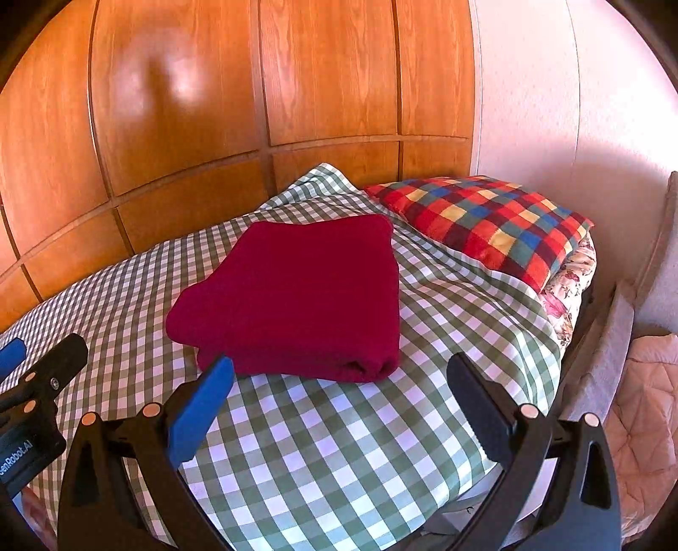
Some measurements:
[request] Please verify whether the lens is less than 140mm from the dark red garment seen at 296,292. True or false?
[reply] false
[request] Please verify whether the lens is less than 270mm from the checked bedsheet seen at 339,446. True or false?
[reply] true
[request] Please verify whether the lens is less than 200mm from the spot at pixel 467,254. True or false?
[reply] false
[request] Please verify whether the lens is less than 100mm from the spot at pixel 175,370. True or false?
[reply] false
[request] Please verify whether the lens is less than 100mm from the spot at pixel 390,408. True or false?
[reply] false
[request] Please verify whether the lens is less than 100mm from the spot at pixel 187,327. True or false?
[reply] false
